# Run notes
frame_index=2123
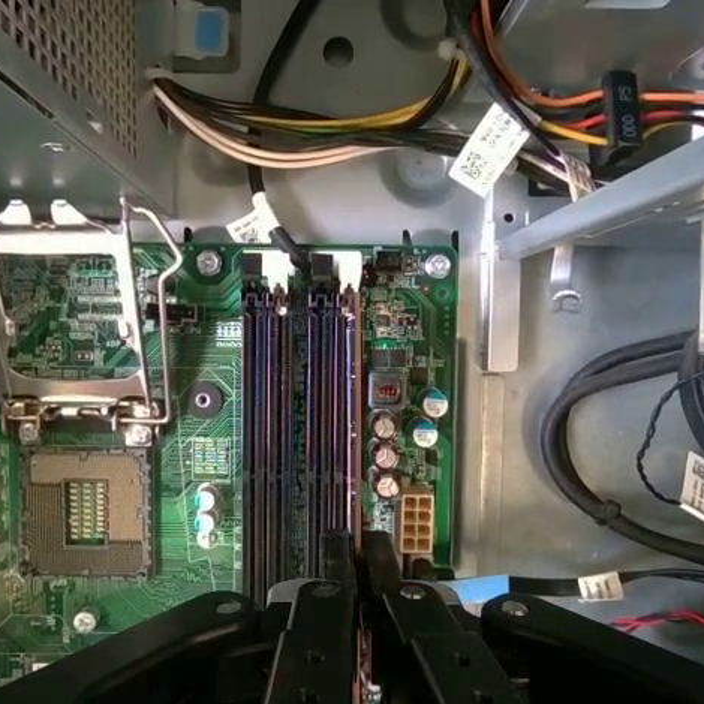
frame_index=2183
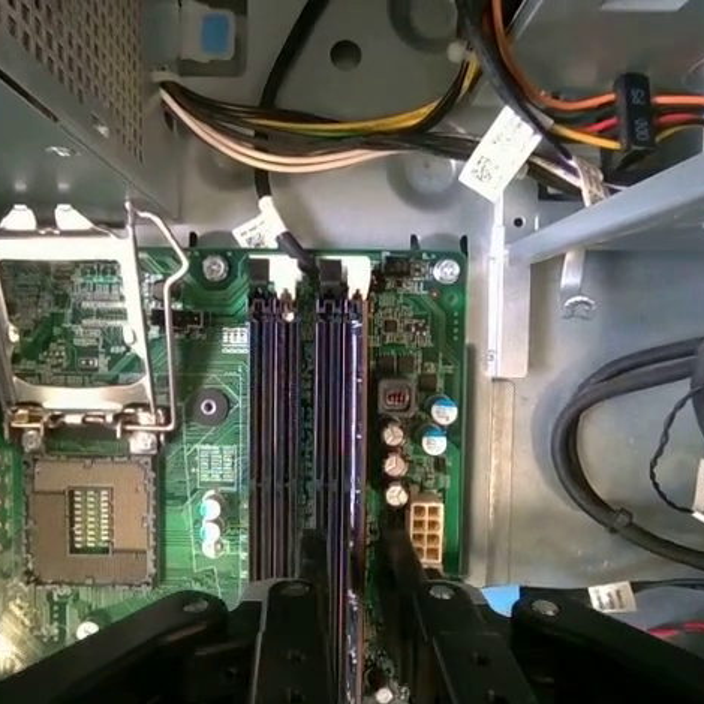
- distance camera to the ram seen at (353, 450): 0.172 meters
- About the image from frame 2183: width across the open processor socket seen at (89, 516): 0.039 meters
